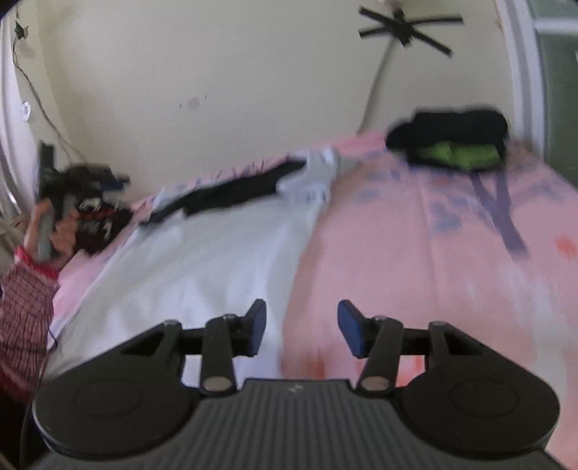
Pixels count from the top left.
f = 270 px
From the camera's viewpoint, the closer of point <487, 135> and point <268, 365> is point <268, 365>.
The range from the camera to point <376, 77> is 480mm.
Going straight from point <517, 243> to point <250, 243> covers 301mm.
